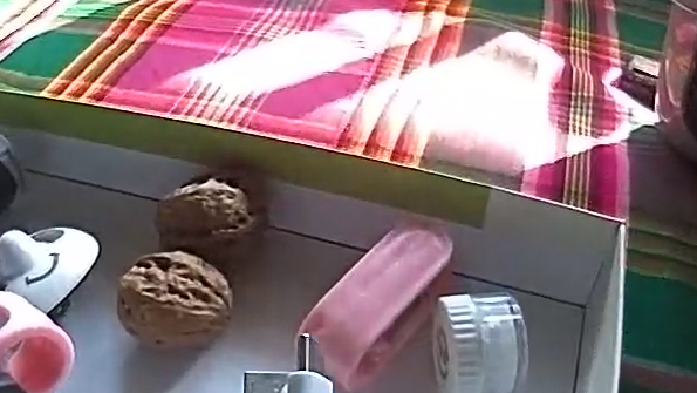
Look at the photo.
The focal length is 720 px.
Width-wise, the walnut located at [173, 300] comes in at 2.9 cm.
